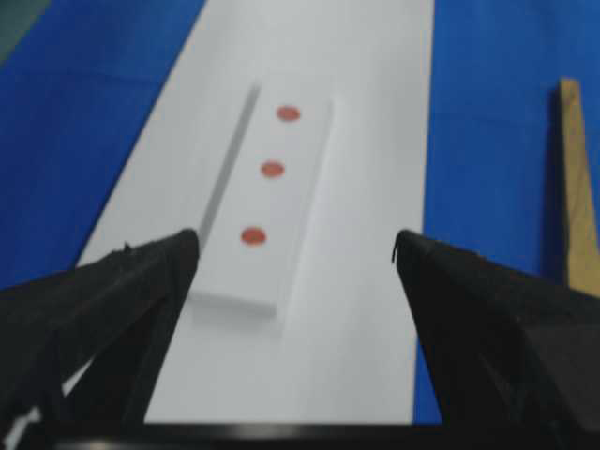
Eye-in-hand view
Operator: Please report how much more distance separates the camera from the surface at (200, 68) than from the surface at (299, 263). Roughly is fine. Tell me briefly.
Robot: Roughly 13 cm farther from the camera.
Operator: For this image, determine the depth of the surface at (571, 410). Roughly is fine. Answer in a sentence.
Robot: I'd estimate 9 cm.
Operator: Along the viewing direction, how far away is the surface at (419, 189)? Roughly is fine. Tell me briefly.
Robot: Estimated at 43 cm.
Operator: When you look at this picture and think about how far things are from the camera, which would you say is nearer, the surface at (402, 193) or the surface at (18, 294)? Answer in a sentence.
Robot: The surface at (18, 294) is the nearer one.
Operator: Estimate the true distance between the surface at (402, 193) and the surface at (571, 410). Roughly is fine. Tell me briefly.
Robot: Estimated: 35 cm.
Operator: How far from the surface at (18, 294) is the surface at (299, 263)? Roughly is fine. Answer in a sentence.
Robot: My estimate is 29 cm.
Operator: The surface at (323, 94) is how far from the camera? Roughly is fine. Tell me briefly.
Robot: Roughly 47 cm.
